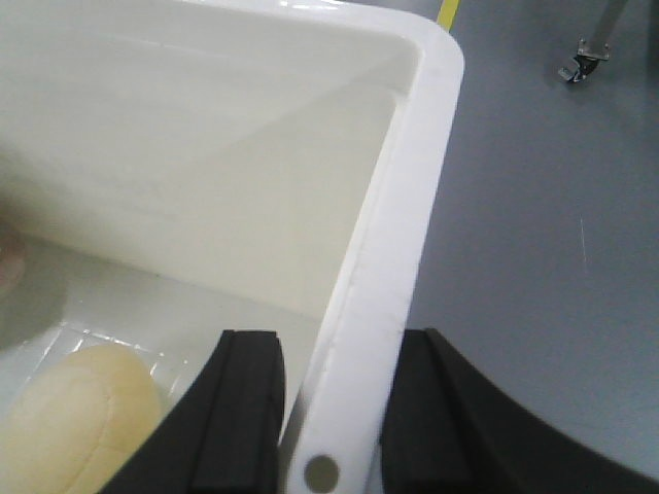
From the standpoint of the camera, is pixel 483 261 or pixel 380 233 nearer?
pixel 380 233

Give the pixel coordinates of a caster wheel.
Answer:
(582, 62)

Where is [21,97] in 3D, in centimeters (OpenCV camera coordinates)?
(-13.8, -6.0, 23.1)

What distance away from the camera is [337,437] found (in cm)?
9.4

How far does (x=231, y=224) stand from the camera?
0.909 feet

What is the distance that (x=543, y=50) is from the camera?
1.763 meters

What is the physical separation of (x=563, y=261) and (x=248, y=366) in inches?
51.30

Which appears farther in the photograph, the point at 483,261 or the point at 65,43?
the point at 483,261

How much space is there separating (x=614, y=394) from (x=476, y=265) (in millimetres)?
392

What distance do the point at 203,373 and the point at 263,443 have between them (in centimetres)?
2.1

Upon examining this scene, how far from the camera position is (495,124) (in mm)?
1578

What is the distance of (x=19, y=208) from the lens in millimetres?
346

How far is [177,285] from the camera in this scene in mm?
361

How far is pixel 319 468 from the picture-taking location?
92mm

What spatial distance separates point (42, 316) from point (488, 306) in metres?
1.012

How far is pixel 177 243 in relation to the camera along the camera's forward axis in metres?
0.315

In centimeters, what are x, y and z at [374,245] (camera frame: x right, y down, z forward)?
(1.0, 0.3, 10.7)

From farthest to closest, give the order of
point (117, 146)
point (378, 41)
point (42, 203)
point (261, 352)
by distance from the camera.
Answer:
point (42, 203) > point (117, 146) > point (378, 41) > point (261, 352)
